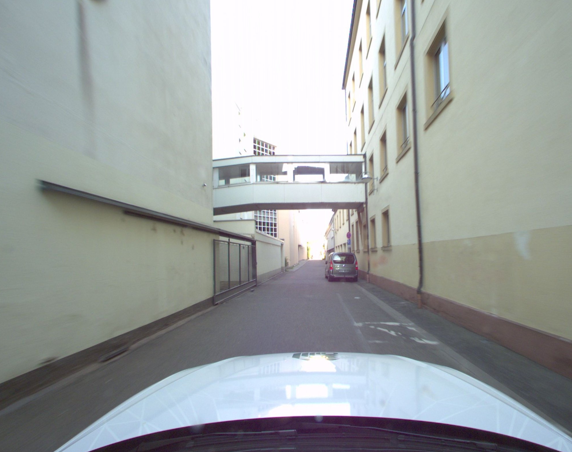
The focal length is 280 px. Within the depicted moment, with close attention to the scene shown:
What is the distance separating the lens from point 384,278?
11.7 metres

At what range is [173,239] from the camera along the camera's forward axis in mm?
6367

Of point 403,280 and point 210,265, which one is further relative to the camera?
point 403,280

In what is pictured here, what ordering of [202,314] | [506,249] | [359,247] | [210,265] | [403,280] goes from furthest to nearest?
[359,247], [403,280], [210,265], [202,314], [506,249]

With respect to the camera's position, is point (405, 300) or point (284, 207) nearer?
point (405, 300)

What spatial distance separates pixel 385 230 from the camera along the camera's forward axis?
11820 millimetres

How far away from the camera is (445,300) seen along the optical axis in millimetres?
5830

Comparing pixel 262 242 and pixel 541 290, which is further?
pixel 262 242

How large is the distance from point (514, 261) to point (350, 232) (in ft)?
64.7

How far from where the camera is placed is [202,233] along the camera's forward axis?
8.02m

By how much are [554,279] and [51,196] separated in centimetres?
612

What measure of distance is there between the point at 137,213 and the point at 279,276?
1754cm

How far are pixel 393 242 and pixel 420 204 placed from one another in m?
3.39

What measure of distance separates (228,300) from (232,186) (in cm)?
783

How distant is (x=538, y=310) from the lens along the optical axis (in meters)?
3.27

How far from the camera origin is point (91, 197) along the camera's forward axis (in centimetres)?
424

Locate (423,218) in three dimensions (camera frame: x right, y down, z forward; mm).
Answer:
(3727, -192, 7233)

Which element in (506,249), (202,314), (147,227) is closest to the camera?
(506,249)

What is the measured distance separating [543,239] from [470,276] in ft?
6.12

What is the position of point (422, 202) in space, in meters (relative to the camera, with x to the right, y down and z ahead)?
(3.72, -0.64, 7.30)

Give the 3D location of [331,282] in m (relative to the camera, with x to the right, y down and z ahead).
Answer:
(2.82, 3.37, 16.46)

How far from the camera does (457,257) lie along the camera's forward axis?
214 inches

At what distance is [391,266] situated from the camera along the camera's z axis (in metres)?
10.6
